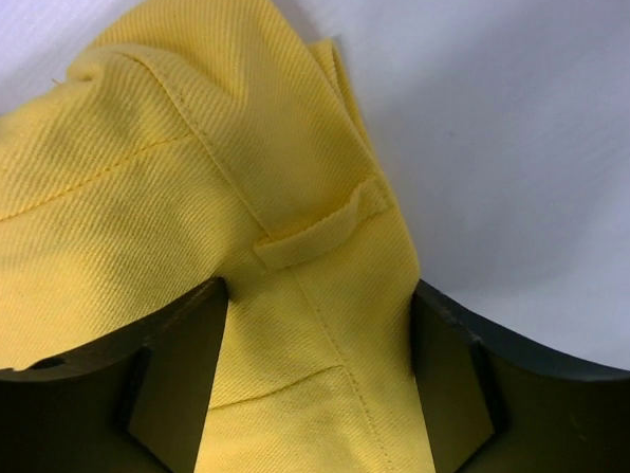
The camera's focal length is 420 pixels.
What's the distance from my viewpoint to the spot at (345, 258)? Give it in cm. It's about 12.6 cm away.
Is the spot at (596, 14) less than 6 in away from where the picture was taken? yes
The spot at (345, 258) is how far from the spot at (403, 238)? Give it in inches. Roughly 0.7 in.
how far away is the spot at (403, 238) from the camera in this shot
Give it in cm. Close to 12.8 cm.
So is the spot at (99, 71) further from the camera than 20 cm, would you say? no
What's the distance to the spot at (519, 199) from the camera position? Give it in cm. The camera is 12.9 cm from the spot at (519, 199).
